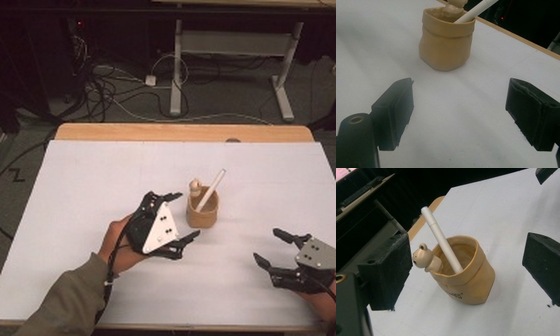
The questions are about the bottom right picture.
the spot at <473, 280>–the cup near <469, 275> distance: 0.011 m
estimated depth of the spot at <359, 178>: 1.558 m
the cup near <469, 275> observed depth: 0.173 m
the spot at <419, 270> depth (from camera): 0.343 m
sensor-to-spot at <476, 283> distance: 0.186 m
